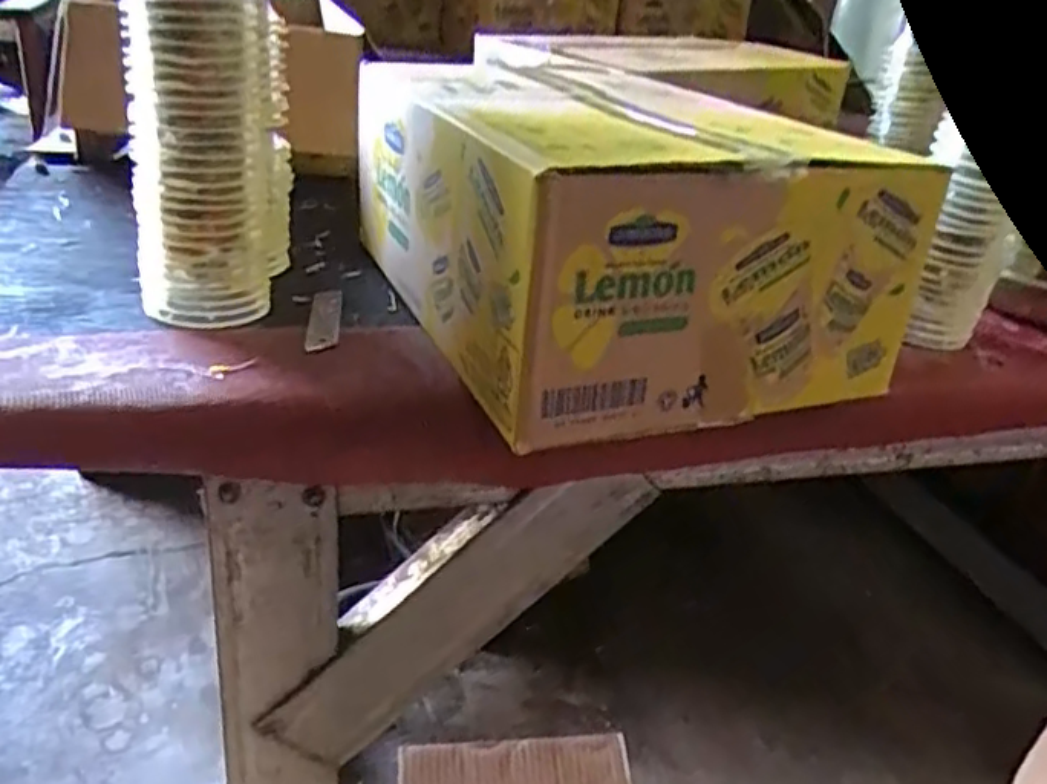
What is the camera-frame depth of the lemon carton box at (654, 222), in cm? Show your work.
Edge pixels: (358, 177), (906, 329)
True span across the view: about 36.1 cm
Span in pixels = sqrt((906 - 358)^2 + (329 - 177)^2) = 569 px
Focal length: about 860 px
Distance = focal length * true span / span in pixels = 860 * 36.1 / 569 = 54.6 cm
